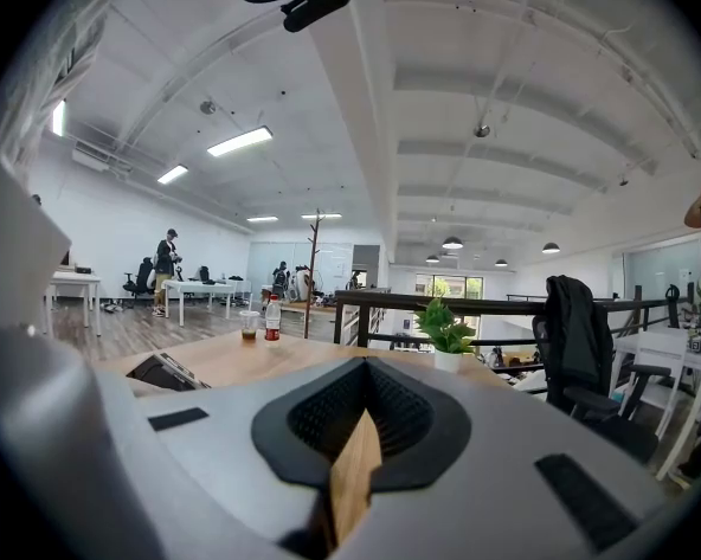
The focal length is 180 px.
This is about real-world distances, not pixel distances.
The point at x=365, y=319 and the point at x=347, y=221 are four hundred ninety-three centimetres apart.
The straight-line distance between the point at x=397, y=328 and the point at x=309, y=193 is four hundred forty-three centimetres.
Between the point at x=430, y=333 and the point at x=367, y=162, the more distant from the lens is the point at x=367, y=162.
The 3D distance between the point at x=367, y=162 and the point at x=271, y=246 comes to five hundred eighteen centimetres.
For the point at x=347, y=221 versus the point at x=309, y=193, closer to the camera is the point at x=309, y=193.
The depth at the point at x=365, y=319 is ninety-five centimetres.
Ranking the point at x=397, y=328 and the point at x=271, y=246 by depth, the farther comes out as the point at x=271, y=246.
